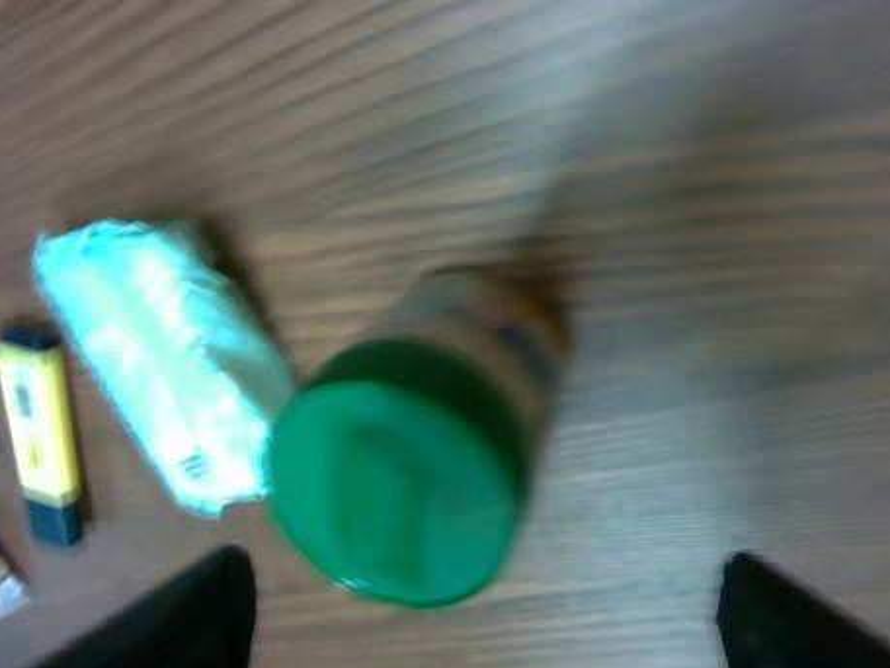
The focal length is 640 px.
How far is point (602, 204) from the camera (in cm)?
19.2
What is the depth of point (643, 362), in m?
0.21
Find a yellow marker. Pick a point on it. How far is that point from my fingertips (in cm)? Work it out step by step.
Where the fingertips would meet: pixel (490, 581), depth ~ 9.5 cm
Yellow marker: pixel (26, 350), depth ~ 26.1 cm
Forward = object depth - fingertip depth = 26.1 - 9.5 = 16.6 cm
Right of the fingertips ~ -19.4 cm
Down from the fingertips ~ -3.4 cm
Distance = sqrt(forward**2 + right**2 + down**2) = sqrt(16.6**2 + (-19.4)**2 + (-3.4)**2) = 25.8 cm
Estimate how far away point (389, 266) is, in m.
0.22
